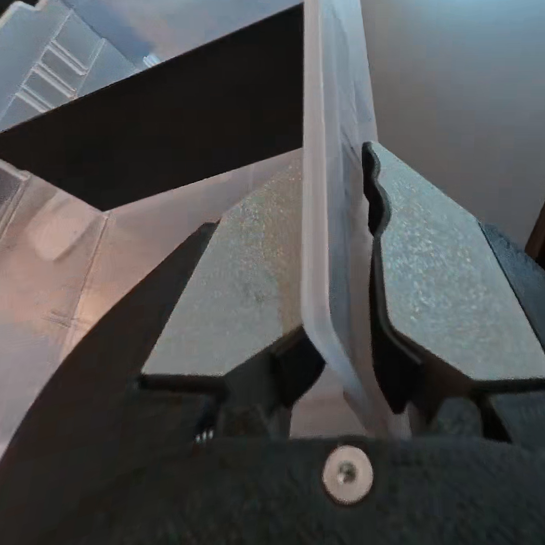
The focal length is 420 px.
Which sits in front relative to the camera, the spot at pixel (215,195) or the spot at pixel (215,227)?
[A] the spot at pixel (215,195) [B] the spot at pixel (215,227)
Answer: B
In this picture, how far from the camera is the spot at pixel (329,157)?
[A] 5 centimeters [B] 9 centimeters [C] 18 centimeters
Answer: B
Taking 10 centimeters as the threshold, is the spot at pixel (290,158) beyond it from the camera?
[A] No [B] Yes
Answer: B
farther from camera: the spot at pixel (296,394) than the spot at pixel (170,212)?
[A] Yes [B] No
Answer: B
